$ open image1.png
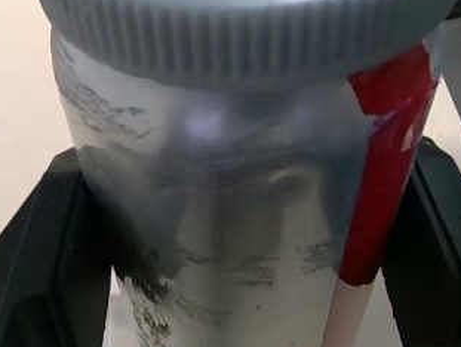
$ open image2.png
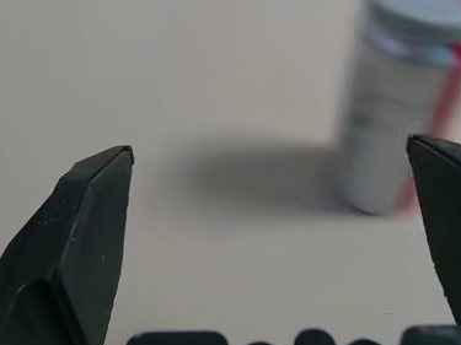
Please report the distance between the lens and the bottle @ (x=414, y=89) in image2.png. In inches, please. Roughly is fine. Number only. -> 7
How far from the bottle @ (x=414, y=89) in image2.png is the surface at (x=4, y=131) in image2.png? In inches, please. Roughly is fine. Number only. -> 9
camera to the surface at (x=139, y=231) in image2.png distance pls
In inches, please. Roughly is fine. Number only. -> 9
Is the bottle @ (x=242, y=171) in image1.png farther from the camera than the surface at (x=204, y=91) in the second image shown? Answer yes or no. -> no
